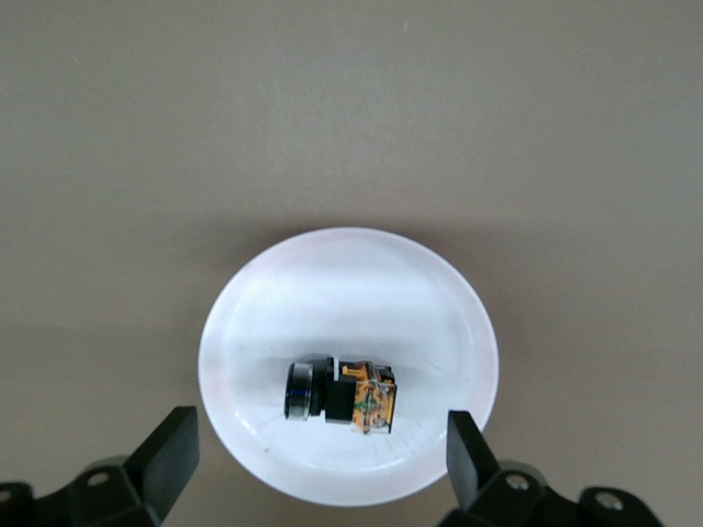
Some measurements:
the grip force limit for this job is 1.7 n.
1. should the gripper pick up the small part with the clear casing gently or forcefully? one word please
gently
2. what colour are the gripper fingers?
the gripper fingers are black.
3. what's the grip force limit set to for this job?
the grip force limit is 1.7 n.
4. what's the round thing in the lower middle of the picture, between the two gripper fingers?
a white plate
5. How far does pixel (426, 452) lie from the point of view of this shot? Reply in plain English.
The camera sees pixel (426, 452) at a depth of 28.5 centimetres.
6. How far away from the viewer does the orange switch at (341, 394) sit? Reply in plain English.
From the look of it, the orange switch at (341, 394) is 25.3 centimetres from the camera.
